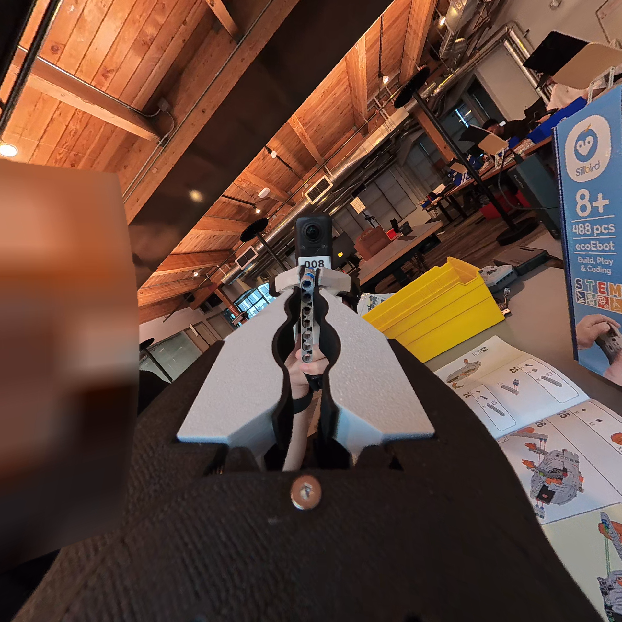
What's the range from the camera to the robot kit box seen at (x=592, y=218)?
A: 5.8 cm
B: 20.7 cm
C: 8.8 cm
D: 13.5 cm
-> B
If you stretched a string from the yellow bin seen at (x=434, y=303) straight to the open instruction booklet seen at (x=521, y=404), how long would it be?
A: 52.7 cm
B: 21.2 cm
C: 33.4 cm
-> B
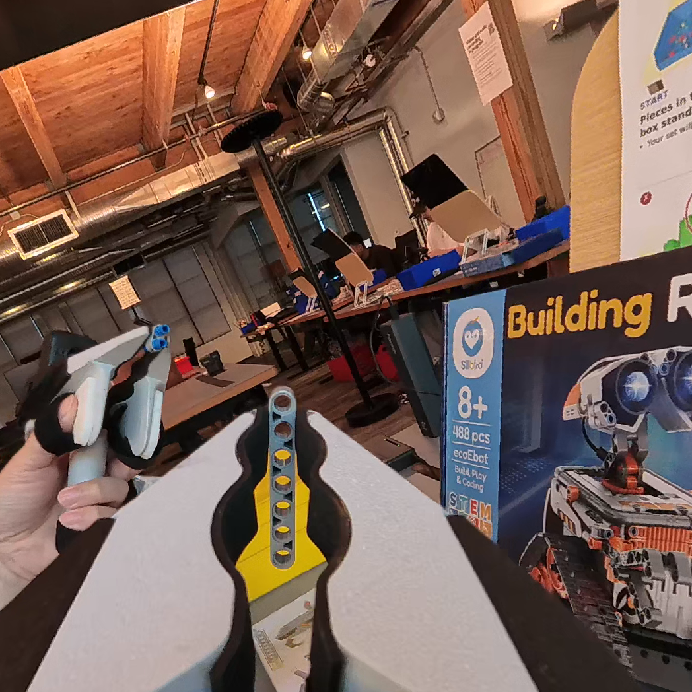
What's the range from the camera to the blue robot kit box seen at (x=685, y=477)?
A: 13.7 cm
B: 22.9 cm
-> B
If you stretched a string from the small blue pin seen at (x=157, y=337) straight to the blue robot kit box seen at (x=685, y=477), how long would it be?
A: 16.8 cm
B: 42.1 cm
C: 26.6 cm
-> C
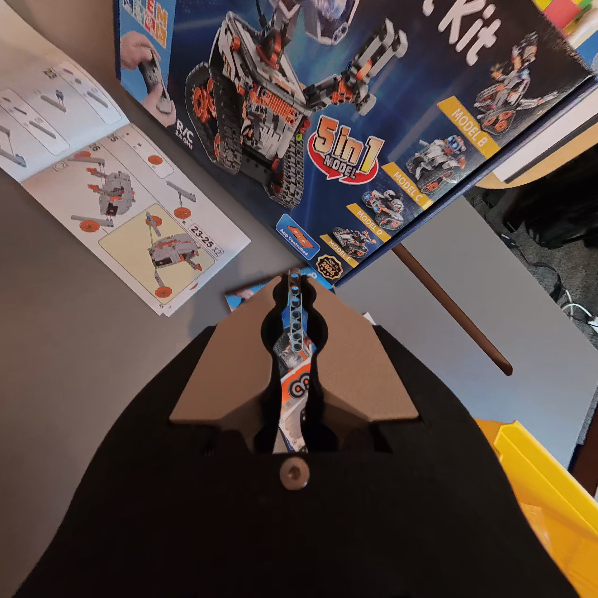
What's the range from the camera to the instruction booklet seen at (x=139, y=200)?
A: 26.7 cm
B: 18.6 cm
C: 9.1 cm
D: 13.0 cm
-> A
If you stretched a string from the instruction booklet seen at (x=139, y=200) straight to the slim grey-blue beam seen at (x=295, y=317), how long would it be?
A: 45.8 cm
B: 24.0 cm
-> B
